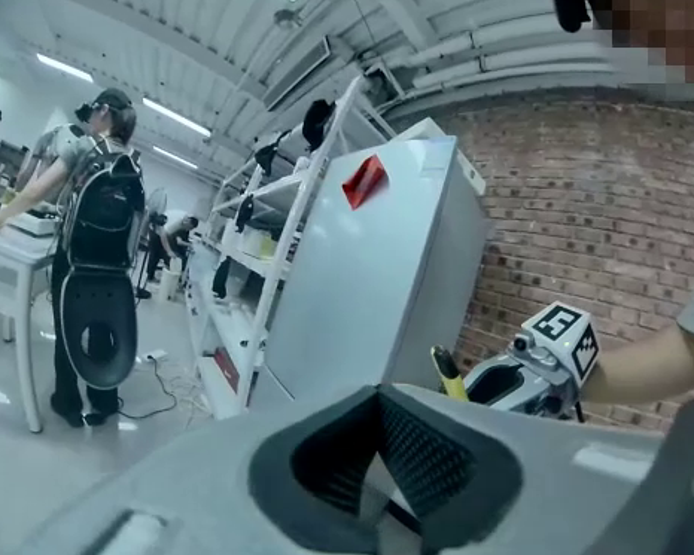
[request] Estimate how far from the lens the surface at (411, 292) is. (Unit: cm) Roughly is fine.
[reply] 48 cm
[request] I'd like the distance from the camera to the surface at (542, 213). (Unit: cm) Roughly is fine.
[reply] 76 cm
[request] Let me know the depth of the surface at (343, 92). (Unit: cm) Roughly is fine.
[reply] 162 cm
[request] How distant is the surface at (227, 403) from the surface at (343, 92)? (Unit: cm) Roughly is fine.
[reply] 246 cm
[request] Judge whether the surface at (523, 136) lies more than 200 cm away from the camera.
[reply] no
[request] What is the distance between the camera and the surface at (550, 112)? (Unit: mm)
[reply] 765 mm
